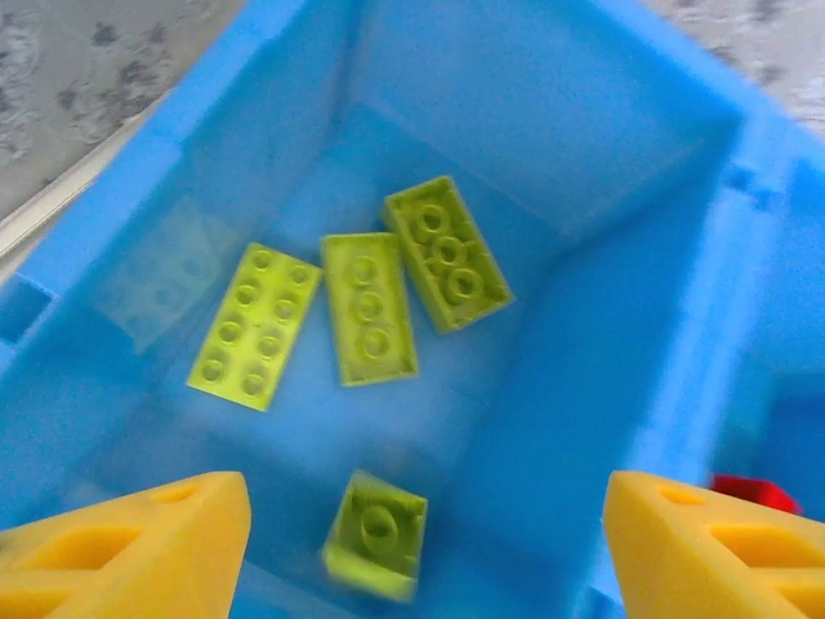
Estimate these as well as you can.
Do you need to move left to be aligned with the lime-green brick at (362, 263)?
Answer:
yes
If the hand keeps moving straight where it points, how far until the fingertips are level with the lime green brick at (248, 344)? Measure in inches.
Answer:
4.1 inches
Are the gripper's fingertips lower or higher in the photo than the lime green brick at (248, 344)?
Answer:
lower
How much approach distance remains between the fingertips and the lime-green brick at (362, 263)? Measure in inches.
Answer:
5.2 inches
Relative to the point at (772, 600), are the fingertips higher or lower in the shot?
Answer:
higher
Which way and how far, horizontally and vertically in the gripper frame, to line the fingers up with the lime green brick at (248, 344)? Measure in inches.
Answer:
2.7 inches left, 1.0 inches down
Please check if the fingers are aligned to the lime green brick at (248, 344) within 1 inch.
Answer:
no
